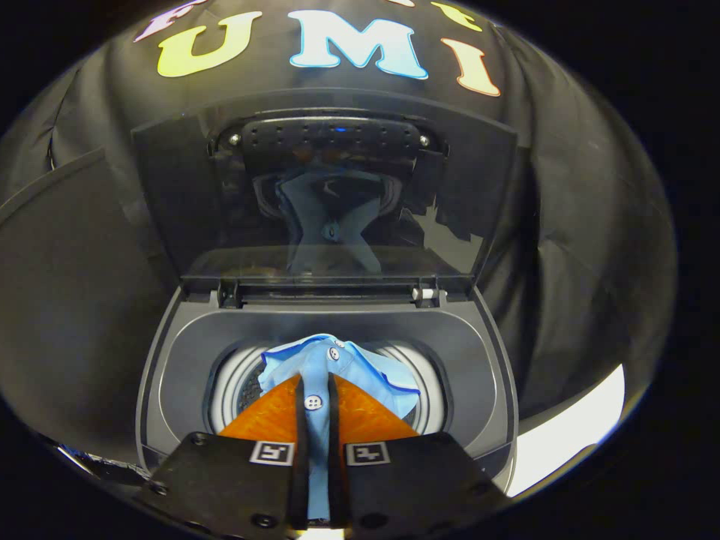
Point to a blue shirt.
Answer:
[331, 364]

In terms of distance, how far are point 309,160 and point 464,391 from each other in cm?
29.4

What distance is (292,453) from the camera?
52 millimetres

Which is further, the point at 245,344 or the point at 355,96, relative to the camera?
the point at 245,344

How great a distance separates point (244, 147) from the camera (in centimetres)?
15.4

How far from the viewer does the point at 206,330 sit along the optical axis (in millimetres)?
227

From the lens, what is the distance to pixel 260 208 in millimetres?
202

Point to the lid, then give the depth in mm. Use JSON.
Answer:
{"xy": [324, 195], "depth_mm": 201}

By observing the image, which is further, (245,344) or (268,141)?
(245,344)

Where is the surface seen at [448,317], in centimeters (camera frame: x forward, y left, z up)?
(24.6, -9.8, -5.8)

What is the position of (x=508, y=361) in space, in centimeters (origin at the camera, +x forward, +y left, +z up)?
(19.9, -16.0, -10.5)

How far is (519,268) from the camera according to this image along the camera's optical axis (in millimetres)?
797

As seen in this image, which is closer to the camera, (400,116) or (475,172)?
(400,116)

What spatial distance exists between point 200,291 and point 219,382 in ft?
0.43

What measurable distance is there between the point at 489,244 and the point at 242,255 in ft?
0.89

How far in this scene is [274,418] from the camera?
8.0 centimetres

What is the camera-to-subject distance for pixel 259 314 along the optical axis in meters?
0.23

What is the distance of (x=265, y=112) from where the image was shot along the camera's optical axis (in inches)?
5.39

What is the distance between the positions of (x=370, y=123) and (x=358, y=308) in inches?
7.89
